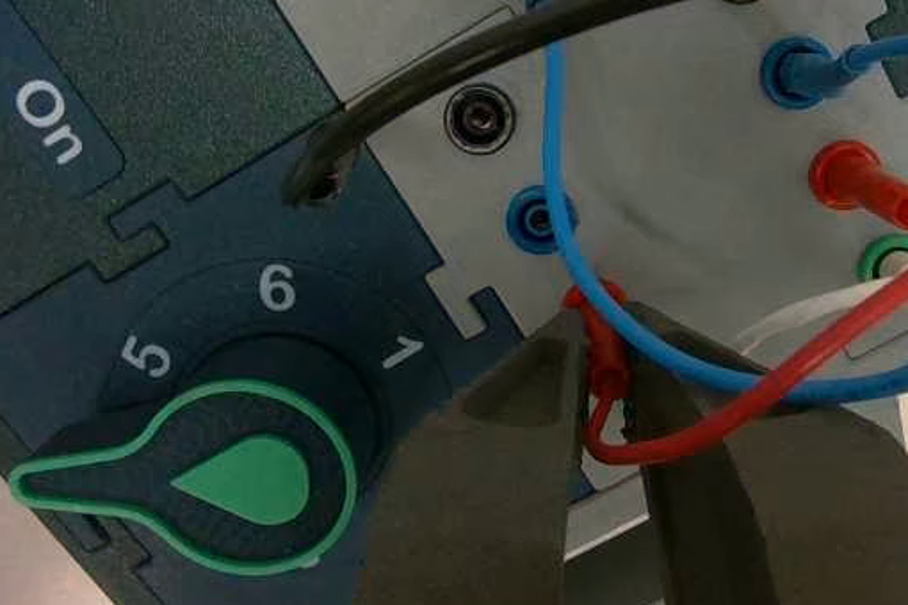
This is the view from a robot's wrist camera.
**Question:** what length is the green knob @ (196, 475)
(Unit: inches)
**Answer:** 2.2

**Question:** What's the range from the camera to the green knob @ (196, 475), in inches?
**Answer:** 5.5

